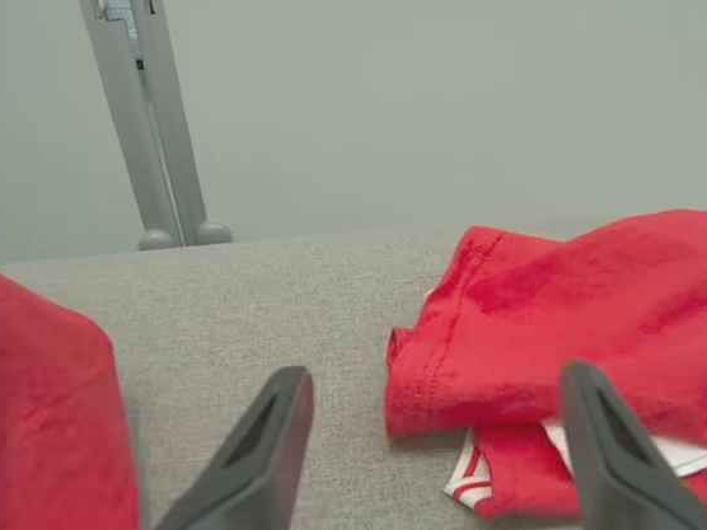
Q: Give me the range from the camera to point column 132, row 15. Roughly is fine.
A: Around 67 centimetres.
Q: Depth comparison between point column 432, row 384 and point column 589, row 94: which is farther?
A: Point column 589, row 94 is farther.
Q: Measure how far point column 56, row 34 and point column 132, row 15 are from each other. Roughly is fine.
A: Somewhere around 8 centimetres.
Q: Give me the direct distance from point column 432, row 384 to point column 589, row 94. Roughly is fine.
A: It comes to 64 centimetres.
